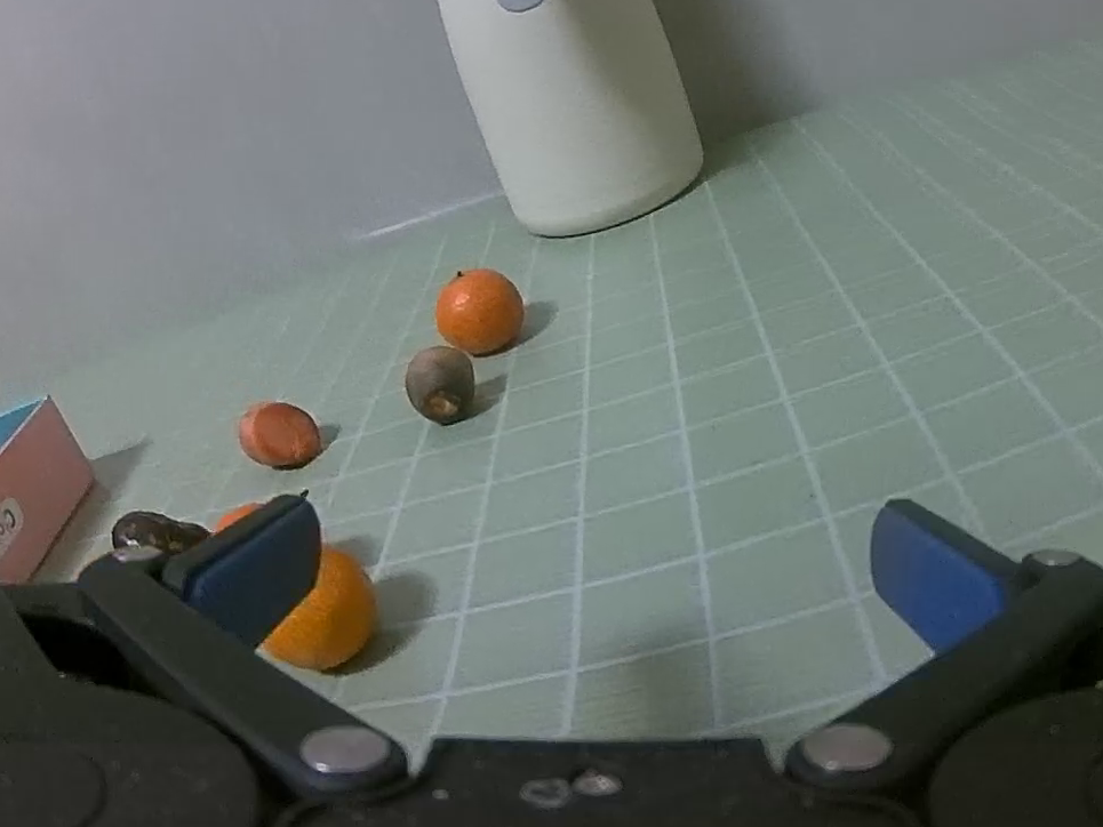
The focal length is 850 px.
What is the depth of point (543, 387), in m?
0.35
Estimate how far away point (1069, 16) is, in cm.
55.4
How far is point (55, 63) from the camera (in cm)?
61.0
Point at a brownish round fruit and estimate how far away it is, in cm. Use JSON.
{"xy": [279, 433], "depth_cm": 36.0}
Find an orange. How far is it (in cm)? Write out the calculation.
Location: (477, 308)
Edges: (441, 292), (519, 330)
Size in pixels = sqrt((519 - 441)^2 + (330 - 292)^2) = 87 px
Physical size: about 4.1 cm
Depth = focal length * physical size / size in pixels = 850 * 4.1 / 87 = 40.1 cm
